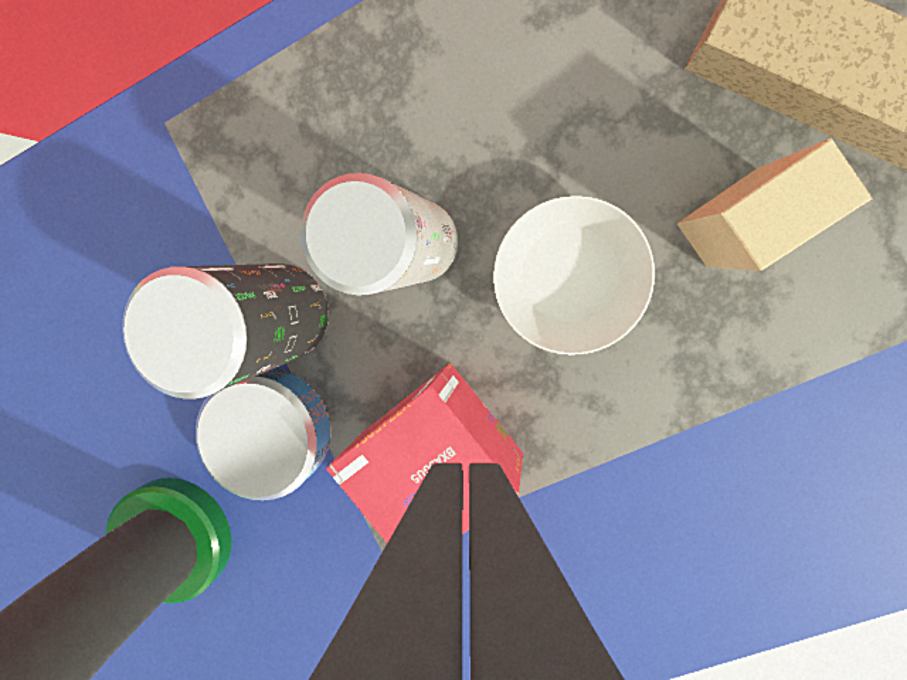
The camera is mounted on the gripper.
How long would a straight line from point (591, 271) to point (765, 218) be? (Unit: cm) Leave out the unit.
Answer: 11.7
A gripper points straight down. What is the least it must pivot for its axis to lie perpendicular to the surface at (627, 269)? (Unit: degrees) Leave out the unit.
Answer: 65
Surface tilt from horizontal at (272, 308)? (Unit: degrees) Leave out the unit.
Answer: 90
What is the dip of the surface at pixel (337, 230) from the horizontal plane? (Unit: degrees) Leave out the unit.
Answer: 0
